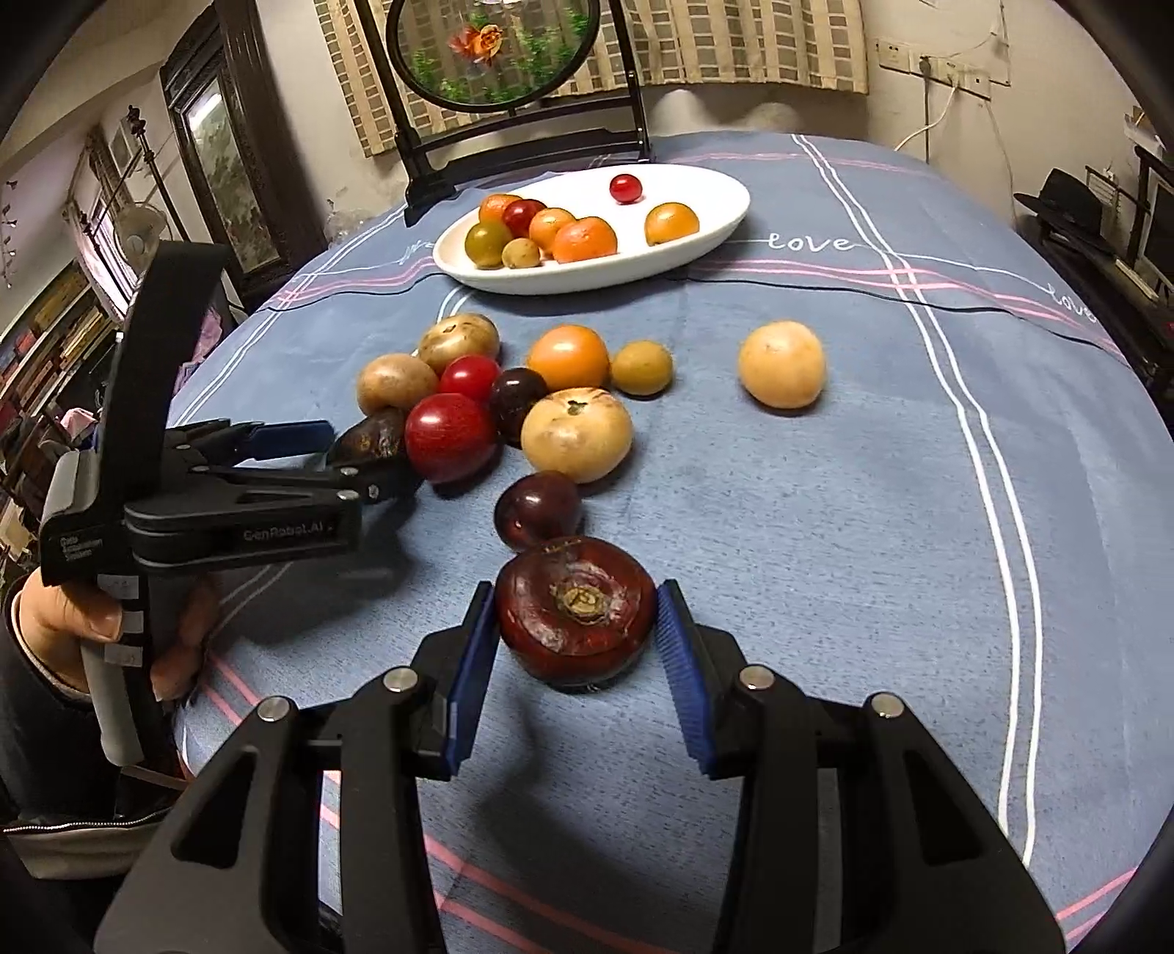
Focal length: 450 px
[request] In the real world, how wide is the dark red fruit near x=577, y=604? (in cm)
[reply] 4.0 cm
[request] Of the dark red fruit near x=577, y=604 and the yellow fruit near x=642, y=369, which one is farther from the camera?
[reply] The yellow fruit
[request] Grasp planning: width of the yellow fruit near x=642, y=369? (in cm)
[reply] 2.8 cm
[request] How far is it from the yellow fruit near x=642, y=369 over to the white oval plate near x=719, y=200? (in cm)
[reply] 23.4 cm
